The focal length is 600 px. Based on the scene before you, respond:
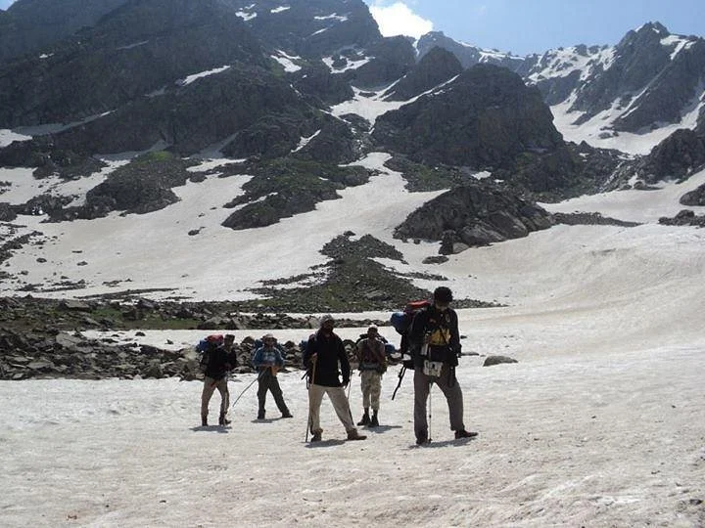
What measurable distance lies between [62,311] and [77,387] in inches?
754

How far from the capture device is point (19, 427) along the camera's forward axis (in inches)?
542

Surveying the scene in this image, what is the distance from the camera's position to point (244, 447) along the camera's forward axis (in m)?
12.0

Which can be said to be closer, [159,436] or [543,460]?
[543,460]

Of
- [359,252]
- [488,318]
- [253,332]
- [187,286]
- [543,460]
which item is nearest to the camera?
[543,460]

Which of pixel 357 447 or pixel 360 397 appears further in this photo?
pixel 360 397

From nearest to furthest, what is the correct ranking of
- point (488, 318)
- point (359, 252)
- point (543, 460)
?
point (543, 460)
point (488, 318)
point (359, 252)

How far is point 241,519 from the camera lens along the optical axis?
23.3 feet

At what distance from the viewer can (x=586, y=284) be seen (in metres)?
59.3

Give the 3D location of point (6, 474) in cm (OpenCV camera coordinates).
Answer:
(-566, 345, 984)

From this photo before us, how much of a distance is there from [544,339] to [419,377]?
22966 millimetres

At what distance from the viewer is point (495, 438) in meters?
10.2

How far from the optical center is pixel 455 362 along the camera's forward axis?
1064cm

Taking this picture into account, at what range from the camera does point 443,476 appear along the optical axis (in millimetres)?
7938

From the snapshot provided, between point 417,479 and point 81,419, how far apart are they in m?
10.7

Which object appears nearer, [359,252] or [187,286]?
[187,286]

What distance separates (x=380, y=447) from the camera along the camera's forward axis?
1104 centimetres

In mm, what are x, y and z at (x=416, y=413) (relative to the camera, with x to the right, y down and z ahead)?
(1149, 2674, 10781)

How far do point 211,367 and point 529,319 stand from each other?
29.7 metres

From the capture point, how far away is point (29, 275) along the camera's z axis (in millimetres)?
75000

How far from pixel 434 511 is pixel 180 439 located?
8116 mm

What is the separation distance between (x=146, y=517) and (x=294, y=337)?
25.4 meters

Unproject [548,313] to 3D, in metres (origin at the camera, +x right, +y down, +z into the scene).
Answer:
(14.45, 3.64, 44.31)
